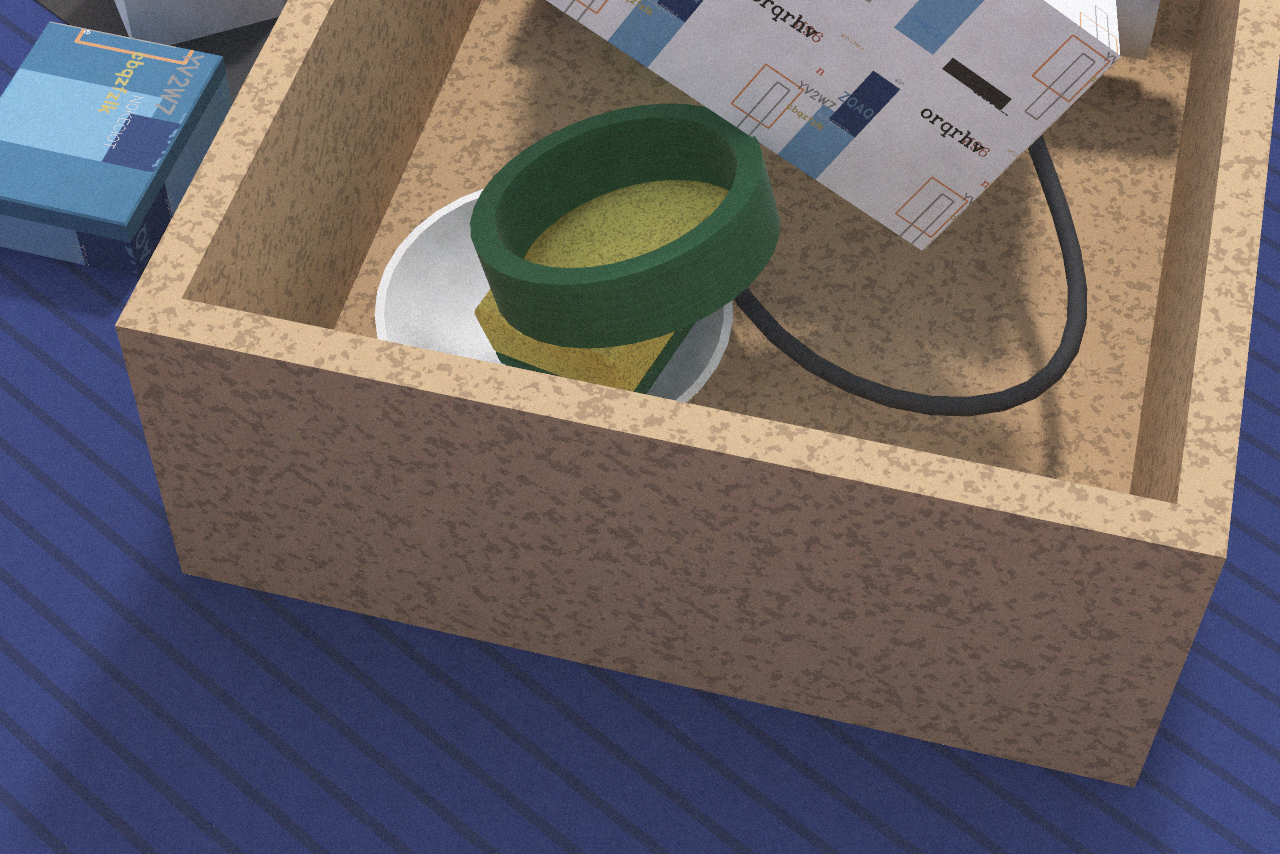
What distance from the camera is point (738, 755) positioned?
0.65 meters

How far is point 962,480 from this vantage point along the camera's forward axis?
56.2 cm

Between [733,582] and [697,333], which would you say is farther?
[697,333]

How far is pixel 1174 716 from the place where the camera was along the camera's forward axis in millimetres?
659

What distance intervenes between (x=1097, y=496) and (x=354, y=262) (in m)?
0.30

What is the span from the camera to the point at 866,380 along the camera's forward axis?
70.0 centimetres

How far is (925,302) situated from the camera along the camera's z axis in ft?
2.48

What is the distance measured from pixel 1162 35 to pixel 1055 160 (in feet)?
0.28

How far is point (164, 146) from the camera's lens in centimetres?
76.3

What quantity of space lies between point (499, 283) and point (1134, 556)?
0.20 metres

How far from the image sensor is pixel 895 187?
66.3cm

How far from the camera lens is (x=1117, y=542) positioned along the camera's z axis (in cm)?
55.4

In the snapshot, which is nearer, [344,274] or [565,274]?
[565,274]

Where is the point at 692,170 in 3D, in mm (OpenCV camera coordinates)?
(17, -81, 689)

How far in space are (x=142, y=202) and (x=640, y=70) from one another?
197 mm

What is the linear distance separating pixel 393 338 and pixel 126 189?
0.12 m

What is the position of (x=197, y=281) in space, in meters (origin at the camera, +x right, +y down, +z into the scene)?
(-0.123, -0.041, 0.606)

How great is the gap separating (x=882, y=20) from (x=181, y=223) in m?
0.21

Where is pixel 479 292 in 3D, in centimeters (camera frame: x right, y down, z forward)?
(-5.5, -4.6, 74.4)

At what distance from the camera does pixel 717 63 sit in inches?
25.31
